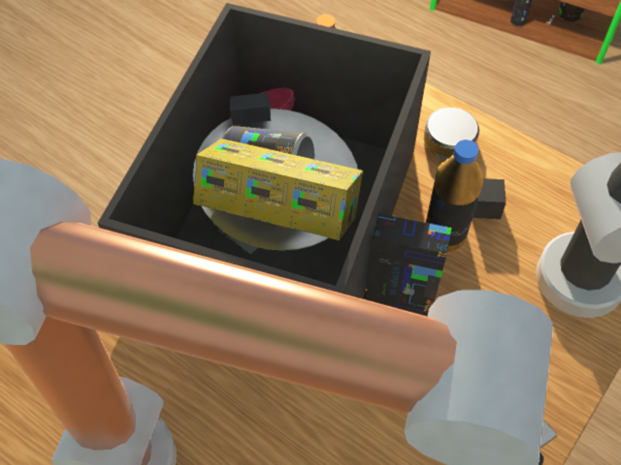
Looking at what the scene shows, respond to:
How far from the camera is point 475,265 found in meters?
1.163

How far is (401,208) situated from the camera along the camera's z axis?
1.218 m

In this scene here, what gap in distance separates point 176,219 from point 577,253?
559mm

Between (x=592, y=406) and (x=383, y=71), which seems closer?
(x=592, y=406)

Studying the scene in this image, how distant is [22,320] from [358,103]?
76.1 centimetres

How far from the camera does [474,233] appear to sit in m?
1.193

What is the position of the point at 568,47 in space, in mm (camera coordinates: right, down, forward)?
(865, -621, 2700)

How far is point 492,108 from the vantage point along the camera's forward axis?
2.571 m

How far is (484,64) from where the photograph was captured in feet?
8.781

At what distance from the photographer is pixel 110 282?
55.3 centimetres

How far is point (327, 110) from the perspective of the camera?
1250 mm

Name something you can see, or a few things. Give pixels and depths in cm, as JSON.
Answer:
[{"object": "can", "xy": [449, 131], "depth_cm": 125.6}, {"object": "bottle", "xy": [456, 193], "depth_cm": 105.9}]

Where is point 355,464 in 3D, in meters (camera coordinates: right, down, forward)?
(0.056, 0.291, 1.006)

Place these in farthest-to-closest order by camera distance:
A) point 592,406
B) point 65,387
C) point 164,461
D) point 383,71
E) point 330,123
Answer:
point 330,123 → point 383,71 → point 592,406 → point 164,461 → point 65,387

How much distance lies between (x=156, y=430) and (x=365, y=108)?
0.558m

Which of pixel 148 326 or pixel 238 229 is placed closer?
pixel 148 326

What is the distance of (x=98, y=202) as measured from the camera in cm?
237.1

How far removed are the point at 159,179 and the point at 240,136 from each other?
12.2 centimetres
